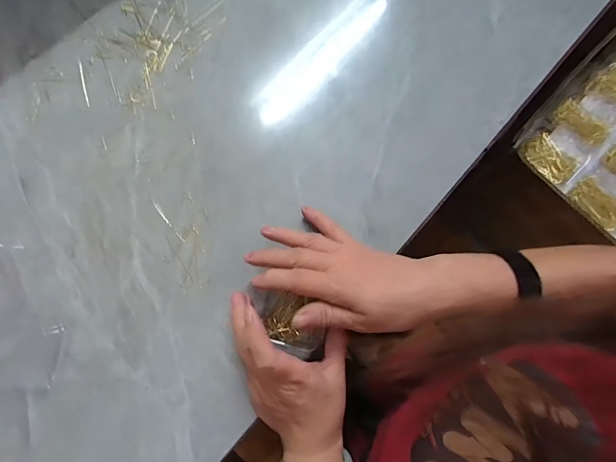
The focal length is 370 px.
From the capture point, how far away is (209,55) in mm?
423

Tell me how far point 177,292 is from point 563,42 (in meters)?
0.507

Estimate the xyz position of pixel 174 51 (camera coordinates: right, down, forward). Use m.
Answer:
(-0.151, -0.204, 0.423)

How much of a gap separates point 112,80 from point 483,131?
41.5 cm

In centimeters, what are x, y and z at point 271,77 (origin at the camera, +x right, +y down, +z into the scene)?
(-4.1, -17.1, 41.5)

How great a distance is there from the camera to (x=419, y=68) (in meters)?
0.410

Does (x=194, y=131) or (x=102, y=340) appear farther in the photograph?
(x=194, y=131)

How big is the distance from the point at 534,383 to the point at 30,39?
597mm

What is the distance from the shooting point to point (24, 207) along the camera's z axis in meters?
0.384

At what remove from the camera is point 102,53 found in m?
0.424

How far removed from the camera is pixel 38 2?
17.18 inches

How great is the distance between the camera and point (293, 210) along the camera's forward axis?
1.246ft

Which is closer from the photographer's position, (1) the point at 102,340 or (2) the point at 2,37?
(1) the point at 102,340

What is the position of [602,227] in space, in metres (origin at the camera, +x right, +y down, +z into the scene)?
(0.376, -0.005, 0.474)

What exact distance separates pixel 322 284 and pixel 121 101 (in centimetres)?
30.4

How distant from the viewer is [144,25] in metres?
0.431

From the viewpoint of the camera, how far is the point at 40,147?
15.68 inches

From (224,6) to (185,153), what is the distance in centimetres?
19.0

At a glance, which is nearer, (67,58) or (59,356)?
(59,356)

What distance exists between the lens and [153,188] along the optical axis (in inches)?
15.28

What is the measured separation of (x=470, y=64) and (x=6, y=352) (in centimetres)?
56.2
